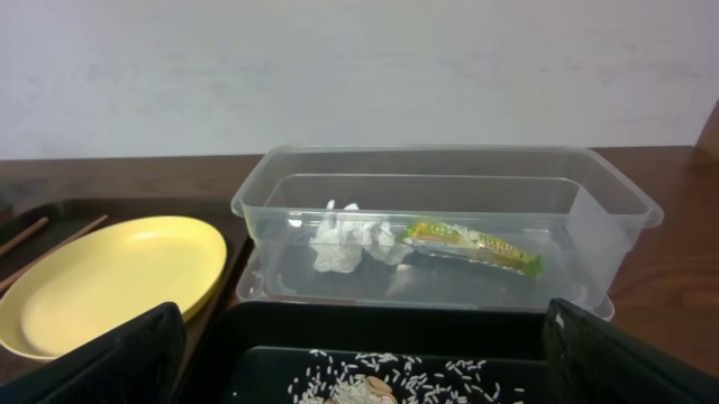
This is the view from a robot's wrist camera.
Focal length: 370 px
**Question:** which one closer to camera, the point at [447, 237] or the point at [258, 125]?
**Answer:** The point at [447, 237]

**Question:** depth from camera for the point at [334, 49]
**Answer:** 21.1 in

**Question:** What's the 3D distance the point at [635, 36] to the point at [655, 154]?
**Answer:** 7.4 in

